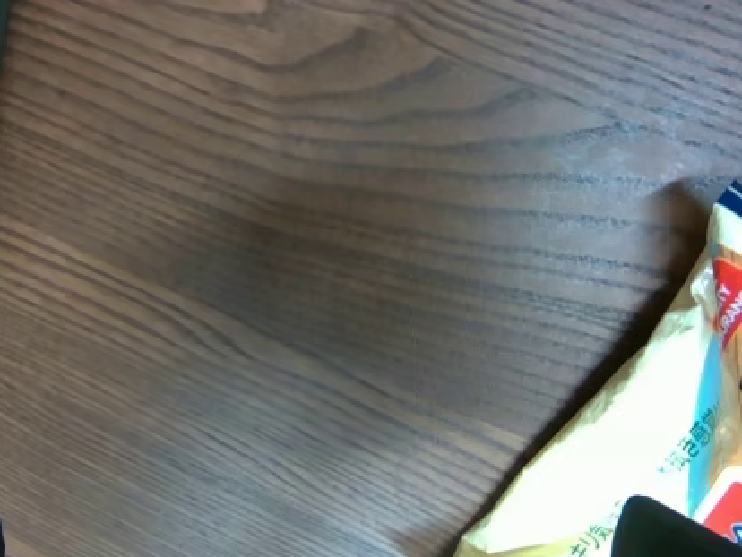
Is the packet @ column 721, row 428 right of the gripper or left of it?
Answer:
Right.
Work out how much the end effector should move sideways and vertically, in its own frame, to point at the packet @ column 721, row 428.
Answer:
Right: 14.0 centimetres, down: 4.2 centimetres.
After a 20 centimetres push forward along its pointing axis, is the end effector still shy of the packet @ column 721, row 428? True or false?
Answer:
False.
